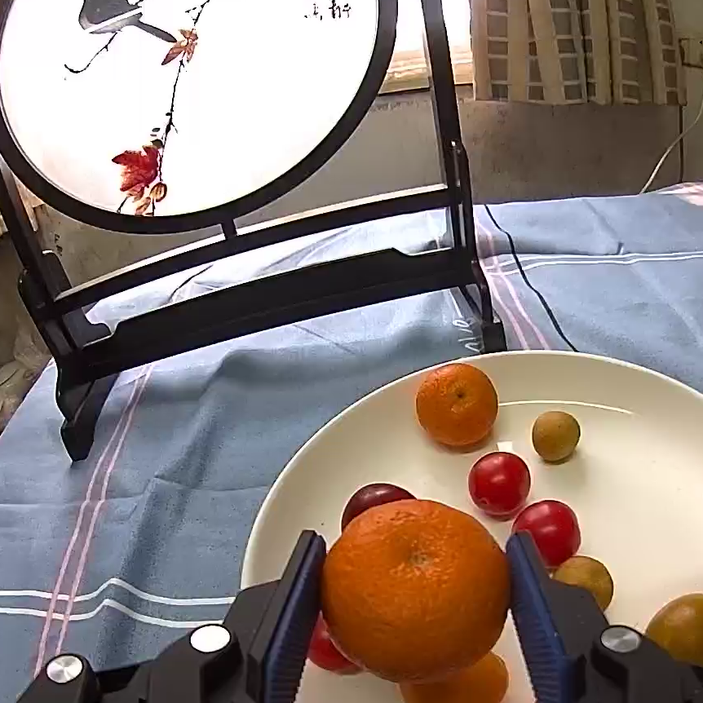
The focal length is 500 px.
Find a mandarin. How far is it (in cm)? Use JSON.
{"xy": [413, 577], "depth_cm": 9.9}
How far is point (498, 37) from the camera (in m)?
0.687
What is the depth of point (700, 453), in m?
0.235
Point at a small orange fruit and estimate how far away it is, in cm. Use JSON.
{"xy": [454, 397], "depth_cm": 25.9}
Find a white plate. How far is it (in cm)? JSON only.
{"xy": [654, 478], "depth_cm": 24.1}
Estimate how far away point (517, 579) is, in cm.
10.3
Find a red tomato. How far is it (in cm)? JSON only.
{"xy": [500, 475], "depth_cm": 22.9}
